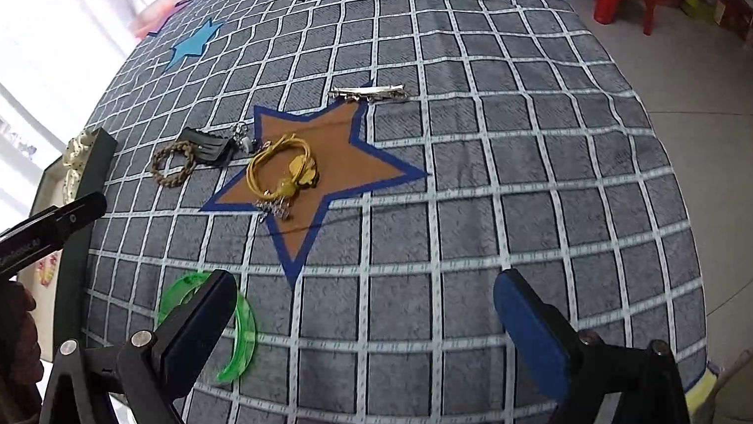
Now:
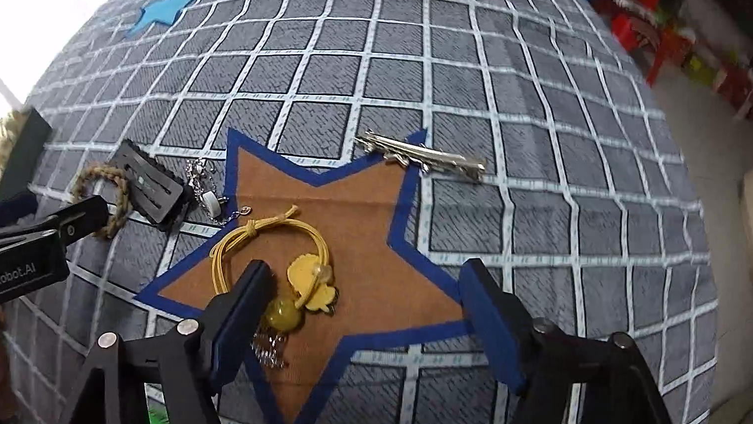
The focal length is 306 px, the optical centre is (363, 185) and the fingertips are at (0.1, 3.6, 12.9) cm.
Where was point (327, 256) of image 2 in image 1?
[310, 152]
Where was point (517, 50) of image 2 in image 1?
[444, 16]
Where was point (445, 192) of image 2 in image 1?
[382, 109]
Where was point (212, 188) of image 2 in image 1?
[247, 138]
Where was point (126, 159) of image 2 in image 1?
[189, 137]
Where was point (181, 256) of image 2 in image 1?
[230, 178]
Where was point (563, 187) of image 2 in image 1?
[473, 93]
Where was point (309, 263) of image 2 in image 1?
[300, 159]
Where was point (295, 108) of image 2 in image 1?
[293, 86]
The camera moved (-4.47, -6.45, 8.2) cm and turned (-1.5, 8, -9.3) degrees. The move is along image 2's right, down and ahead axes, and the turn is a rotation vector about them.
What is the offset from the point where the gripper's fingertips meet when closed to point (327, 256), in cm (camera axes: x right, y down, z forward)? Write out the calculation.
In image 1: (310, 152)
Lens distortion: small
Corrected for the turn = (310, 152) rotated by (1.5, -8, 9.3) degrees = (272, 131)
Parallax in y = 131 - 256 = -125 px
Pixels from centre = 131 - 185 = -54 px
Depth = (focal length × move down - pixels from centre × move ahead) / parallax = (306 × (-6.45) - (-54) × 8.2) / (-125) = (-1973.7 - (-442.8)) / (-125) = -1530.9 / (-125) = 12.2 cm
Right of the camera = (x - centre x) × depth / focal length = (327 - 363) × 12.2 / 306 = -1.4 cm
Down from the camera = (y - centre y) × depth / focal length = (256 - 185) × 12.2 / 306 = 2.8 cm
Offset = (right, down, depth) - fingertips = (-1.4, 2.8, 12.2) - (0.1, 3.6, 12.9) = (-1.5, -0.8, -0.7) cm
Between the fingers? yes
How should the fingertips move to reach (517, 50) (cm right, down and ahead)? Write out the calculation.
In image 1: (444, 16)
Lens distortion: too large to triangulate
Depth ≈ 19.5 cm
Right of the camera ≈ 11.6 cm
Down from the camera ≈ -10.3 cm
Offset = (right, down, depth) - fingertips = (11.6, -10.3, 19.5) - (0.1, 3.6, 12.9) = (11.5, -13.9, 6.6) cm
Between the fingers? no
